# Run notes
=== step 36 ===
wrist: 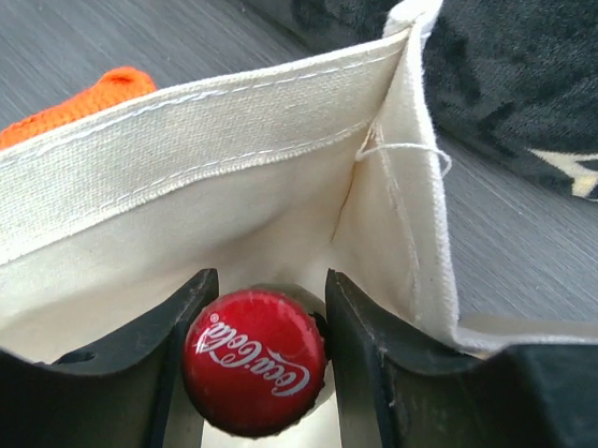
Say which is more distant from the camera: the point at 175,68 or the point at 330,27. The point at 175,68
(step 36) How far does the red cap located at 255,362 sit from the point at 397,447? 2.8 centimeters
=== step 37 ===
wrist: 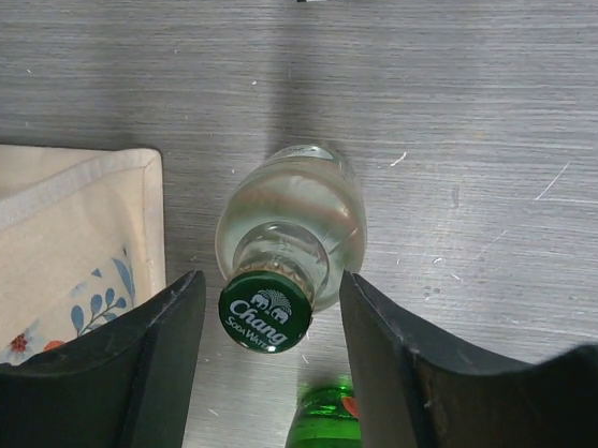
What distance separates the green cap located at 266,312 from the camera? 11.8 centimeters
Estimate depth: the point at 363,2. 24.1 centimeters
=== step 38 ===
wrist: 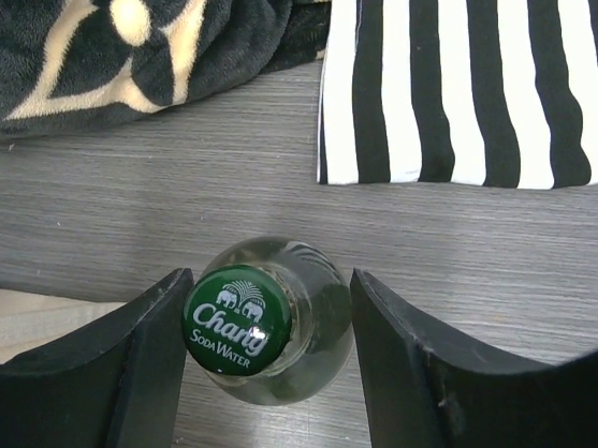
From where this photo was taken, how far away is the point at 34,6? 17.2 centimeters
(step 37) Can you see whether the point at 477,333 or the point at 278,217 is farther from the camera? The point at 477,333
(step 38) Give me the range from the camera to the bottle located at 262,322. 10.8 centimeters
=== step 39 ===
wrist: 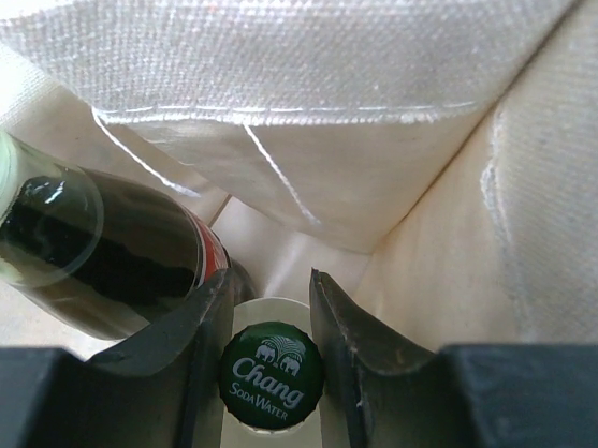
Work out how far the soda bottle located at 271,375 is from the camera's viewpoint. 9.7 centimeters
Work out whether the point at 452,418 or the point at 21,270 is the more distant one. The point at 21,270
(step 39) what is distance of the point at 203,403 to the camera 8.3 centimeters
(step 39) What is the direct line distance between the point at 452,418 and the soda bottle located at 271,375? 6.5 centimeters
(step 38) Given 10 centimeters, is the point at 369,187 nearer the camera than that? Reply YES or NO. NO
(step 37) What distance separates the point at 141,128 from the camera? 27.6 centimeters
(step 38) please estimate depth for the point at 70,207 28.8 centimeters
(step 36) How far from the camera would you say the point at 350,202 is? 13.2 centimeters
